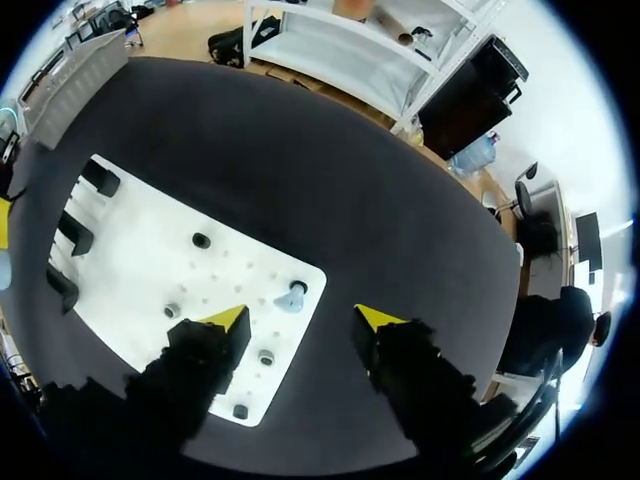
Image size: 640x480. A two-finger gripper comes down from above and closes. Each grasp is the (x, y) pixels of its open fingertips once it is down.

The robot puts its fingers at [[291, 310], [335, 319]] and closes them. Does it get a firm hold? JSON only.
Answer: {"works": false, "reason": "finger_hits_object"}

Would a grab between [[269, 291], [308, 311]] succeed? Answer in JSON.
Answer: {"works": true}

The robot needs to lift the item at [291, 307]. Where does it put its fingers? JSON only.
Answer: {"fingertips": [[290, 319], [295, 274]]}

